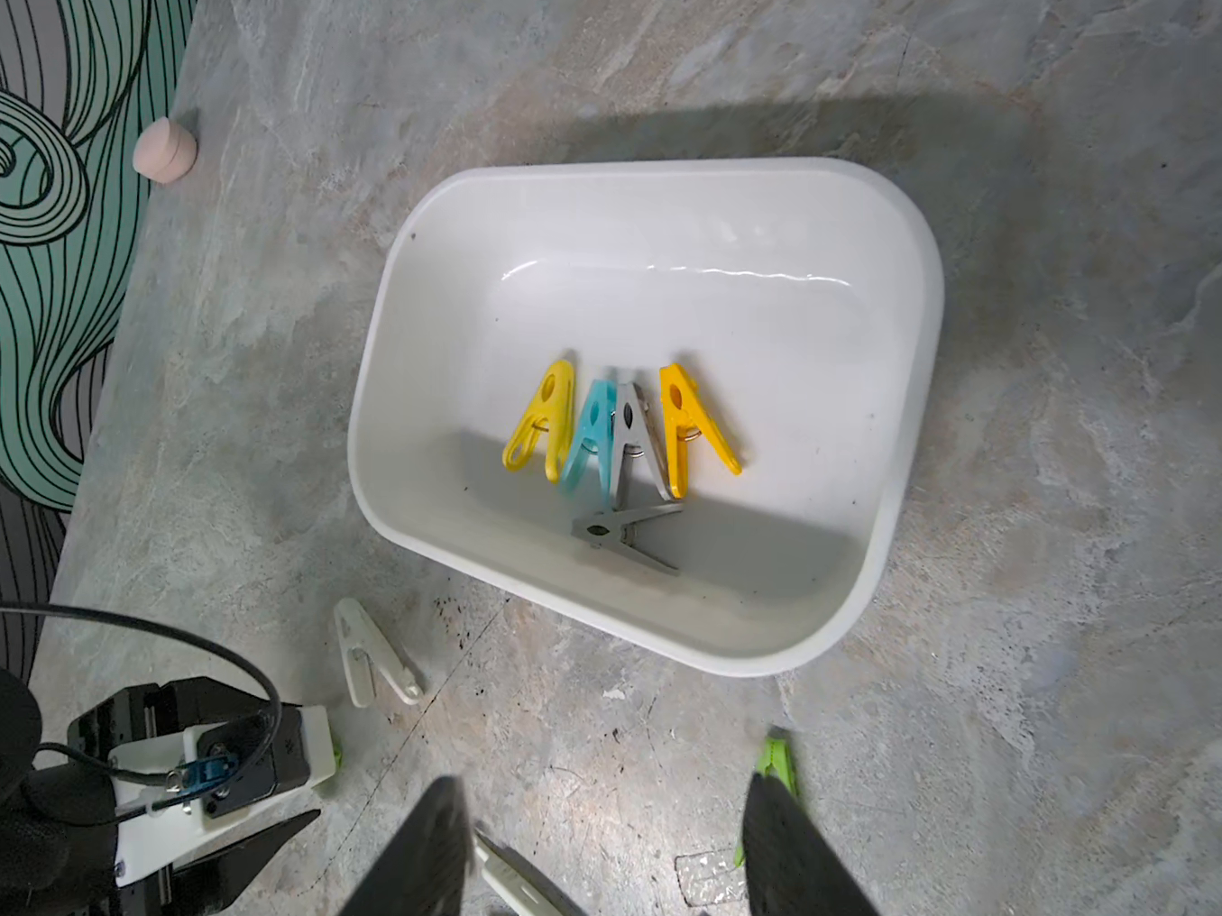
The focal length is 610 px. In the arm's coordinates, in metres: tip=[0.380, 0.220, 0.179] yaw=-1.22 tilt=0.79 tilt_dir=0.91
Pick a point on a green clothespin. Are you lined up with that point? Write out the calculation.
Green clothespin: at (777, 749)
Spot straight below the gripper: (799, 677)
Offset right in the picture ≈ -0.008 m
Offset up in the picture ≈ -0.026 m
Picture right, in the arm's axes = (cos(yaw), sin(yaw)) = (cos(-1.22), sin(-1.22)) = (0.344, -0.939)
Picture up, in the arm's axes = (-sin(yaw), cos(yaw)) = (0.939, 0.344)
Move = offset right · picture right + offset up · picture up = -0.008 · (0.344, -0.939) + (-0.026) · (0.939, 0.344) = (-0.027, -0.001) m
New position = tip + move = (0.380, 0.220) + (-0.027, -0.001) = (0.353, 0.219) m
Distance to move = √((-0.027)² + (-0.001)²) = 0.027 m
Lined up (within 0.02 m)? 0.027 ≥ 0.02, so no
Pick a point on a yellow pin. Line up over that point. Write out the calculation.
Yellow pin: at (549, 415)
Spot straight below the gripper: (799, 677)
Offset right in the picture ≈ -0.111 m
Offset up in the picture ≈ 0.112 m
Picture right, in the arm's axes = (cos(yaw), sin(yaw)) = (cos(-1.22), sin(-1.22)) = (0.344, -0.939)
Picture up, in the arm's axes = (-sin(yaw), cos(yaw)) = (0.939, 0.344)
Move = offset right · picture right + offset up · picture up = -0.111 · (0.344, -0.939) + 0.112 · (0.939, 0.344) = (0.067, 0.143) m
New position = tip + move = (0.380, 0.220) + (0.067, 0.143) = (0.447, 0.363) m
Distance to move = √(0.067² + 0.143²) = 0.158 m
Lined up to begin with (within 0.02 m)? 0.158 ≥ 0.02, so no
